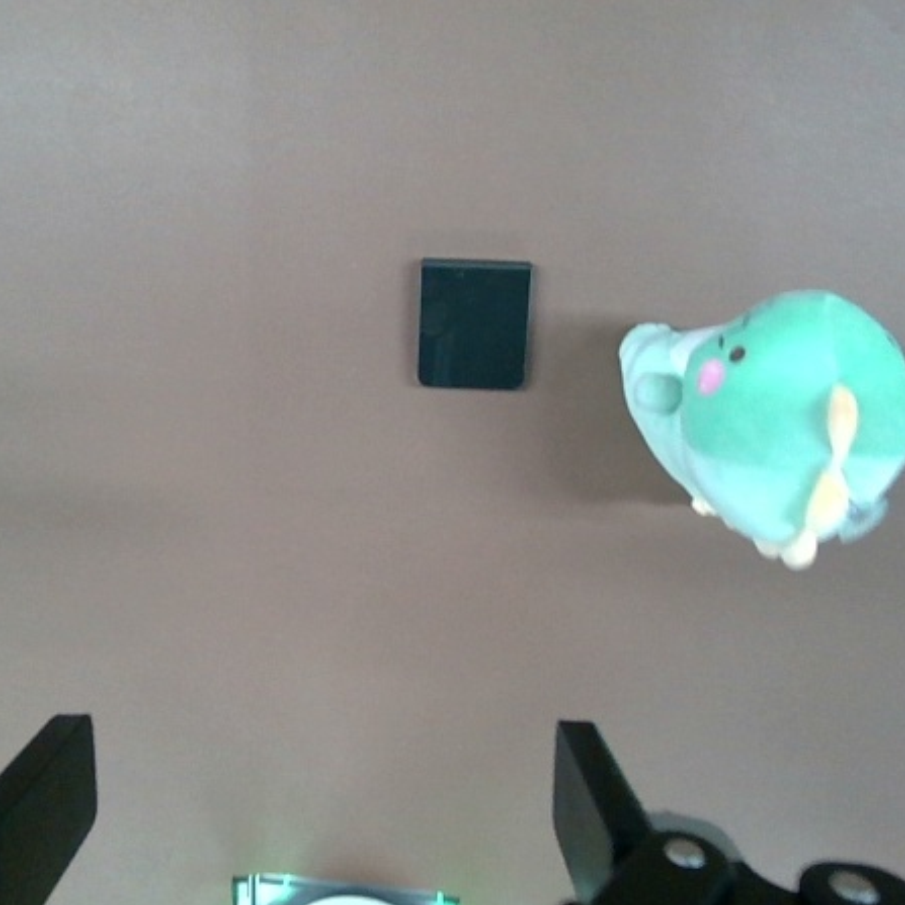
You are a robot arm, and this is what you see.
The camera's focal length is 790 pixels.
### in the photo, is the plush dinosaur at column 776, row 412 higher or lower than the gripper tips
The plush dinosaur at column 776, row 412 is higher in the photo.

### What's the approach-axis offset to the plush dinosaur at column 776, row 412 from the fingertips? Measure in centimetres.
Still 20.0 cm.

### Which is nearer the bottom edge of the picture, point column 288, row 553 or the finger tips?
The finger tips are closer to the bottom edge than point column 288, row 553.

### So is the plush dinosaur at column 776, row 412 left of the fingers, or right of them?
That's right.

